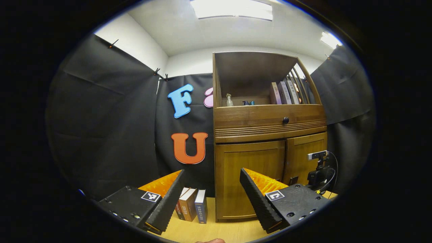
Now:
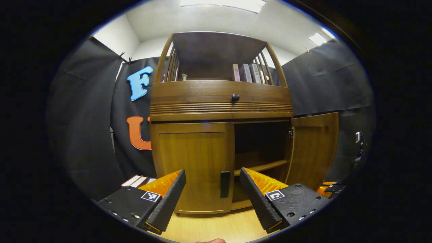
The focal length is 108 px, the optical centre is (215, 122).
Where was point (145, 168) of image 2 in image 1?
[191, 180]
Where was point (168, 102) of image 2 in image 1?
[231, 125]
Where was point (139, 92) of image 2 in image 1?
[183, 110]
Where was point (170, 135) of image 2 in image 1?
[234, 154]
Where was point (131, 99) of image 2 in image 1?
[175, 116]
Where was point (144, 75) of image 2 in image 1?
[185, 93]
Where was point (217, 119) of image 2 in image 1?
[272, 139]
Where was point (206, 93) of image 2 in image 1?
[263, 117]
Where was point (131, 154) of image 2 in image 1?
[174, 167]
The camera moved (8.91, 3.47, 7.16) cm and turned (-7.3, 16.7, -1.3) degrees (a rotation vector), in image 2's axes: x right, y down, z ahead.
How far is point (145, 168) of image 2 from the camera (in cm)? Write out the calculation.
Match in image 1: (191, 180)
Lens distortion: too large to triangulate
Estimated depth ≈ 62.6 cm
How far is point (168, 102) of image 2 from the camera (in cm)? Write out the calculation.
Match in image 1: (231, 125)
Lens distortion: too large to triangulate
Estimated depth ≈ 29.8 cm
